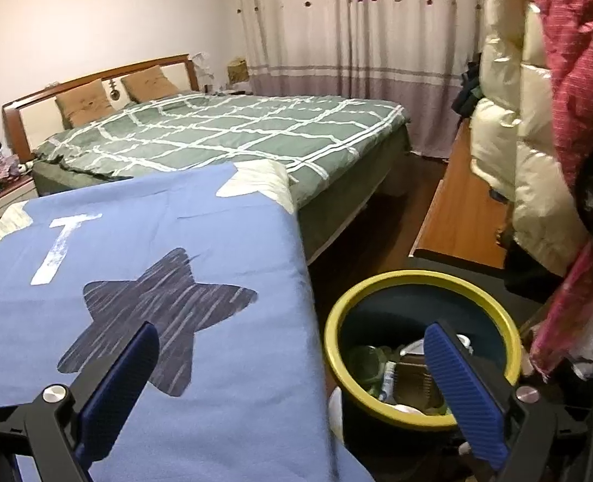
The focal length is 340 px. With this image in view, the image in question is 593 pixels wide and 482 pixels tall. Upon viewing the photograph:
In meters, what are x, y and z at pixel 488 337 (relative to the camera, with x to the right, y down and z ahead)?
(0.249, 0.126, 0.371)

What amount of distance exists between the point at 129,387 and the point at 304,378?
201mm

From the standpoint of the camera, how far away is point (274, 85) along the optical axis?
10.724 ft

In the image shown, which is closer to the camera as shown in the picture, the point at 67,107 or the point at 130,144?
the point at 130,144

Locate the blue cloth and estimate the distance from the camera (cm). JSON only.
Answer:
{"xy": [206, 329], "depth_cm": 31.0}

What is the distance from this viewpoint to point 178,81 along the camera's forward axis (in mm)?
2835

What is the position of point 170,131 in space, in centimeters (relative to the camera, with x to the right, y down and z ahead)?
(-75.6, -65.8, 183.8)

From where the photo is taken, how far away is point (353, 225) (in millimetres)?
2057

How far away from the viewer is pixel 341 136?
143.0 centimetres

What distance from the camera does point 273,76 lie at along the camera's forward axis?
10.594 ft

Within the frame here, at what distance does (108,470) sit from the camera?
180 millimetres

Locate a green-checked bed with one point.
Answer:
[227,132]

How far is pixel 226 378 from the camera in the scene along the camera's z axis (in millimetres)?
263

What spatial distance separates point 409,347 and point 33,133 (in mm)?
2671

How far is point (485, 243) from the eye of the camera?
70.0cm

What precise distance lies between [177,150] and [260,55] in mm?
2361

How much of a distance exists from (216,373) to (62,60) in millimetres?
2832

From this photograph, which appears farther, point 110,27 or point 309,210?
point 110,27

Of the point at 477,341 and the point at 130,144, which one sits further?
the point at 130,144
